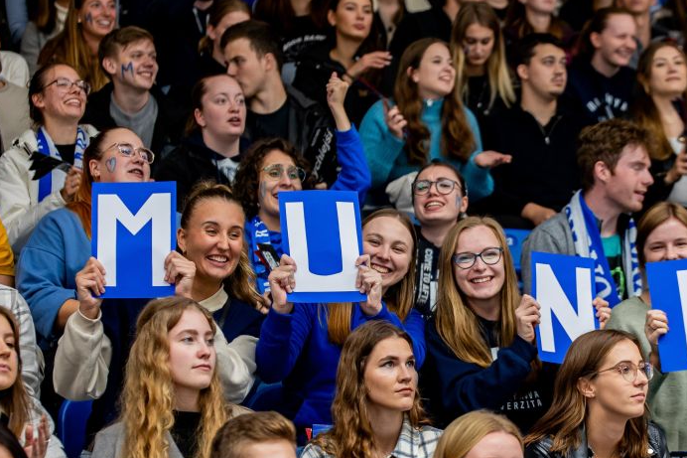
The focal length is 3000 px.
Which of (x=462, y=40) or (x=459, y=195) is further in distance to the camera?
(x=462, y=40)

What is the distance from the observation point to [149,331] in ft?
34.7

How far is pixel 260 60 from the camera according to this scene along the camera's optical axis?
51.6 feet

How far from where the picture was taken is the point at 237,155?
14.8 m

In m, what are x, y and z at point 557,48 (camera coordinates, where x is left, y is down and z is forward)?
(-1.23, -1.04, 17.24)

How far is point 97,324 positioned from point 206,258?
1193mm

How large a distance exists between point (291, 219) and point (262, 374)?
0.67m

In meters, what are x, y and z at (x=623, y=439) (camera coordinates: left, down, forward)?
(-1.06, 0.79, 11.34)

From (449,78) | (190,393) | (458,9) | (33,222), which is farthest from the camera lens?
(458,9)

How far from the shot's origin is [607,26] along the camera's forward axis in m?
18.5

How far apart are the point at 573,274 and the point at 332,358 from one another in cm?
104

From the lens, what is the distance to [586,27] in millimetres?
18851

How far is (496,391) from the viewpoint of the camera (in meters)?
11.7

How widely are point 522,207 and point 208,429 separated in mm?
6074

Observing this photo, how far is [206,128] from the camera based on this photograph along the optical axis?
1475 cm

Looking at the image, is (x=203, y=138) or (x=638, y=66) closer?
(x=203, y=138)

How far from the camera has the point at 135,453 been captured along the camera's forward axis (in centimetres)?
999

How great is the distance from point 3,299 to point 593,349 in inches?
88.3

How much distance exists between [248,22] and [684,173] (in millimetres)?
2469

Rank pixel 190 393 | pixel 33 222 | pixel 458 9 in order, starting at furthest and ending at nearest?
pixel 458 9 → pixel 33 222 → pixel 190 393

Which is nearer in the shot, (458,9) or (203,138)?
(203,138)

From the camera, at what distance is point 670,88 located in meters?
17.2

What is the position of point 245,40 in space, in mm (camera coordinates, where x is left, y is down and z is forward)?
(514, -991, 15785)
